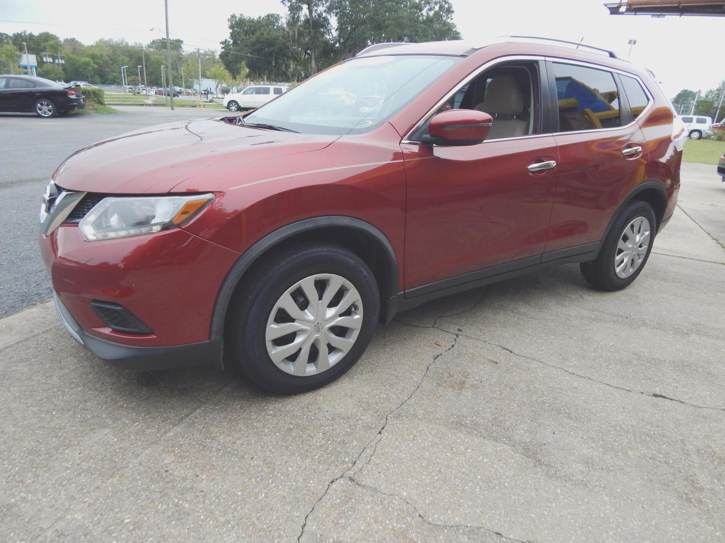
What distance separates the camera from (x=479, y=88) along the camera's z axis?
3.24 m

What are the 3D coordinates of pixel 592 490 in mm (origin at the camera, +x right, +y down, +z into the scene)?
(911, 869, 1968)

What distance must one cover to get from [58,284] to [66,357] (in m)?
0.81

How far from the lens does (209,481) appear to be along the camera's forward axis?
1.91 m

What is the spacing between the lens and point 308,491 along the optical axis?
6.20 ft

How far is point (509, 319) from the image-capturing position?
138 inches

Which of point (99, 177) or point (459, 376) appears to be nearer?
point (99, 177)

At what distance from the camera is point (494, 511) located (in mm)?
1843

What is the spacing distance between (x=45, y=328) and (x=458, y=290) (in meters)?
2.47

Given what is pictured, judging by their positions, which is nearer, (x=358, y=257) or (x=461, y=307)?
(x=358, y=257)

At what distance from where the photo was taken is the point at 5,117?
1647 cm

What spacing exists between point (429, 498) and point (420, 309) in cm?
181

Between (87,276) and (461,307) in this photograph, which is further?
(461,307)

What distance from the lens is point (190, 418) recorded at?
2.26 m

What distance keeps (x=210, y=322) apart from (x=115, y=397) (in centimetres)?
71

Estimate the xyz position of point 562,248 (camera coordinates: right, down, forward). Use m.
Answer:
(1.39, -0.16, 3.46)

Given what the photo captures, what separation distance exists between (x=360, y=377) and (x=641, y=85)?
324 cm

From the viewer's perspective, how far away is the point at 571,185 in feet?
10.7

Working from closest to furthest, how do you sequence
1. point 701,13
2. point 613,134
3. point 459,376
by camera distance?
point 459,376 → point 613,134 → point 701,13

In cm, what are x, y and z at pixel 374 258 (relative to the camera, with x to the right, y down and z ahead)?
(6, -7, 260)

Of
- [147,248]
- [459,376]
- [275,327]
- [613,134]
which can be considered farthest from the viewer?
[613,134]

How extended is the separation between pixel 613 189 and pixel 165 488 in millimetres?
3371

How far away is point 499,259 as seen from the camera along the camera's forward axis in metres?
3.11
